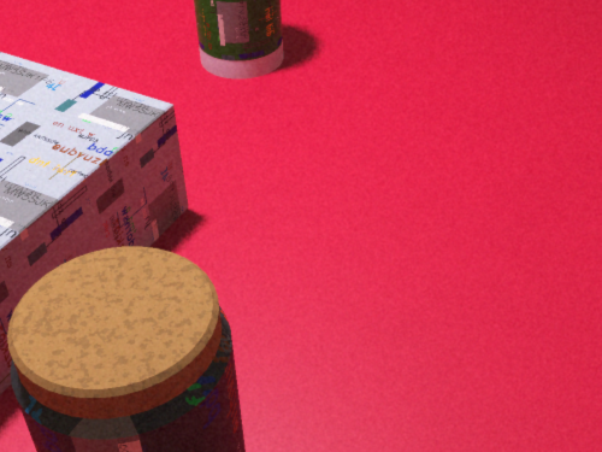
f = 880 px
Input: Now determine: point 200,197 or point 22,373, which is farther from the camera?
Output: point 200,197
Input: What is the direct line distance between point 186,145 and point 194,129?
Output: about 1.8 cm
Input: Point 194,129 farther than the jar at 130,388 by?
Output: about 30.4 cm
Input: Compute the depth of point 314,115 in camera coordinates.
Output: about 60.9 cm
